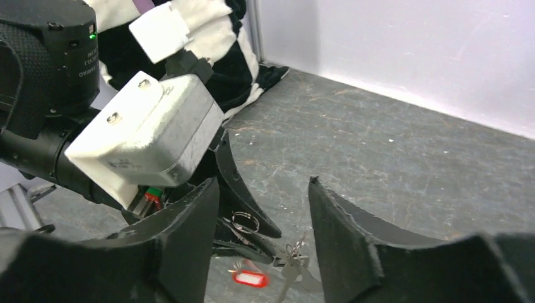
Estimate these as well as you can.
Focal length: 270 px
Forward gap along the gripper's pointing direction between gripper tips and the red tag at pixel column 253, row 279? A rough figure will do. About 2 cm.
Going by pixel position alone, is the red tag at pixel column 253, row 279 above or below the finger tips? Below.
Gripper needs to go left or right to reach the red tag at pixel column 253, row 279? Left.
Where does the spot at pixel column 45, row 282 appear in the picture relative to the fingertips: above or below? Below.
